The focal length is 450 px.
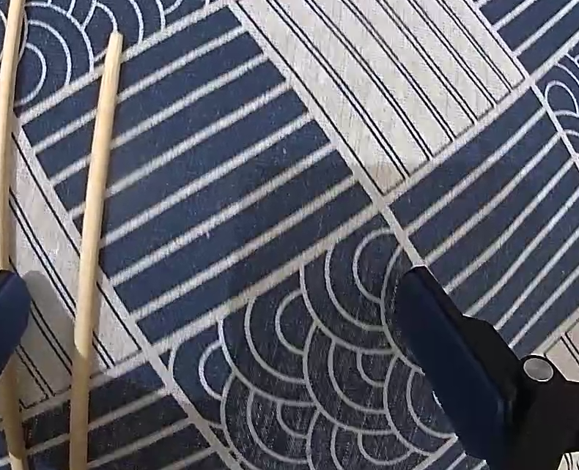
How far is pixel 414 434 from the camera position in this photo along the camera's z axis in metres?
0.12

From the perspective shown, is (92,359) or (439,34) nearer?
(92,359)

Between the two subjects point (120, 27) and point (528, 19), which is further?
point (528, 19)

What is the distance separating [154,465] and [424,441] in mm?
79

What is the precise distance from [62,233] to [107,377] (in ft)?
0.14

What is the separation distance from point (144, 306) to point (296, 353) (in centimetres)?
4.2

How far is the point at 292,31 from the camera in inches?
4.89

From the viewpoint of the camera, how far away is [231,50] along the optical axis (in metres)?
0.12

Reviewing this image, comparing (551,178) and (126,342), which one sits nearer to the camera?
(126,342)

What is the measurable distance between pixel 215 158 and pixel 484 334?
0.08 m

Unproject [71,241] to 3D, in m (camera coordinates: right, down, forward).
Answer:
(-0.058, 0.003, 0.112)

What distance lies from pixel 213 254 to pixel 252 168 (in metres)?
0.03

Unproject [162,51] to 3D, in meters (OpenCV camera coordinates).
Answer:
(-0.036, -0.052, 0.118)

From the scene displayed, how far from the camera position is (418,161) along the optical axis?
0.421 feet

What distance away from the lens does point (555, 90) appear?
140mm

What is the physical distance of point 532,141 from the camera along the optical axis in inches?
5.35

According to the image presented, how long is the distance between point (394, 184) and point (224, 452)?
89 mm

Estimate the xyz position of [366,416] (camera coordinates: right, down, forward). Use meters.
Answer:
(0.023, 0.053, 0.122)

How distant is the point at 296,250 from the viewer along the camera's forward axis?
0.12m

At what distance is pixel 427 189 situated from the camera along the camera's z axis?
0.13 metres

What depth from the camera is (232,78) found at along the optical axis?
4.75 inches
